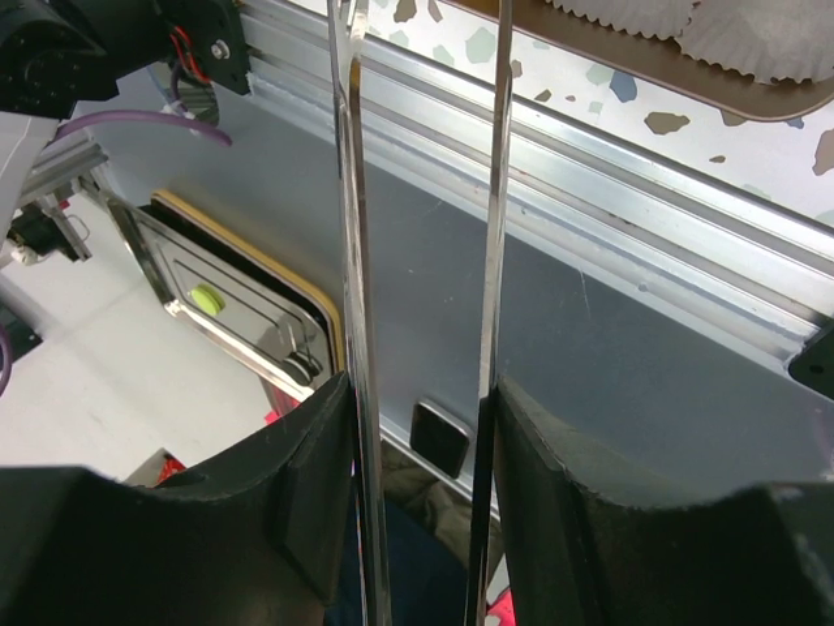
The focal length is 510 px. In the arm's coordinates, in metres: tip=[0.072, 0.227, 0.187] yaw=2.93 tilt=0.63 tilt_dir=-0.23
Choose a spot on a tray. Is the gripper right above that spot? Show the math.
Tray: pixel (656, 61)
Where the gripper would land: (647, 126)
Error right in the picture: about 0.005 m
Error up in the picture: about 0.045 m
Picture right, in the arm's axes = (cos(yaw), sin(yaw)) = (cos(2.93), sin(2.93)) = (-0.978, 0.210)
Picture up, in the arm's axes = (-sin(yaw), cos(yaw)) = (-0.210, -0.978)
Move = error right * picture right + error up * picture up = 0.005 * (-0.978, 0.210) + 0.045 * (-0.210, -0.978) = (-0.014, -0.043) m
New position = tip + move = (0.072, 0.227) + (-0.014, -0.043) = (0.058, 0.184) m
Distance to move = sqrt((-0.014)^2 + (-0.043)^2) = 0.045 m
Lined up (within 0.02 m)? 0.045 >= 0.02, so no
